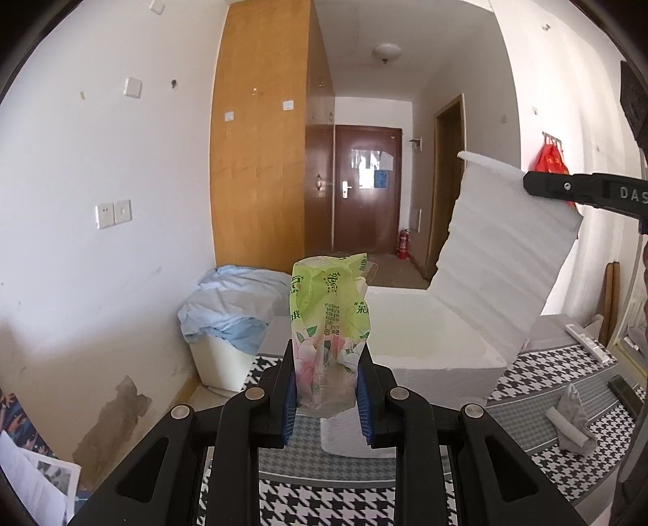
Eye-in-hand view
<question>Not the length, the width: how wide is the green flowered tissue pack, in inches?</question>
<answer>Approximately 1.4 inches</answer>
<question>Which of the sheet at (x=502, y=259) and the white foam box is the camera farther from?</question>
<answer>The white foam box</answer>
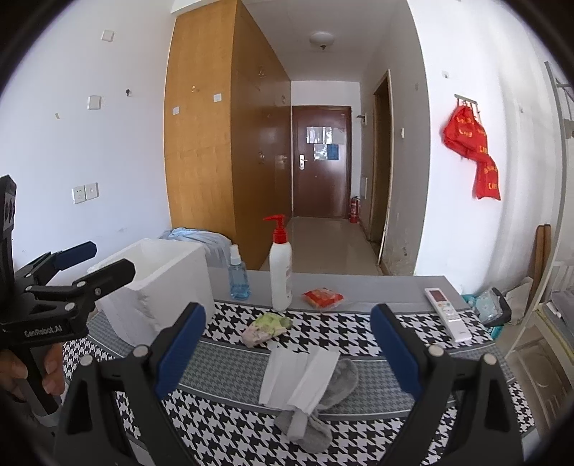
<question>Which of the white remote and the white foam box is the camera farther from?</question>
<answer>The white remote</answer>
